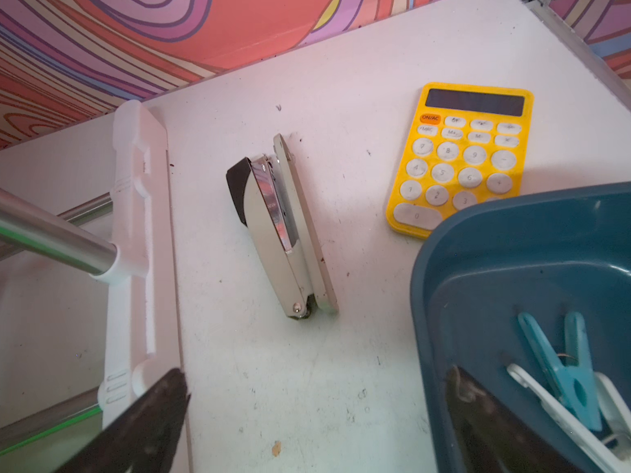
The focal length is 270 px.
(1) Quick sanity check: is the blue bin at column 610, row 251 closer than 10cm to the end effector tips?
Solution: No.
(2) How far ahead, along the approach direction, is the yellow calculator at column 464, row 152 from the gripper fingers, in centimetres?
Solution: ~15.9cm.
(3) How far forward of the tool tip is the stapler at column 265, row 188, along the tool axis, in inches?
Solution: ~6.3in.
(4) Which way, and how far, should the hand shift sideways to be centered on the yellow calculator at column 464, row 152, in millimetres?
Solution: Right: 118mm.
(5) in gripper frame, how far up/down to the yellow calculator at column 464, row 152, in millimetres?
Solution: Up: 41mm.
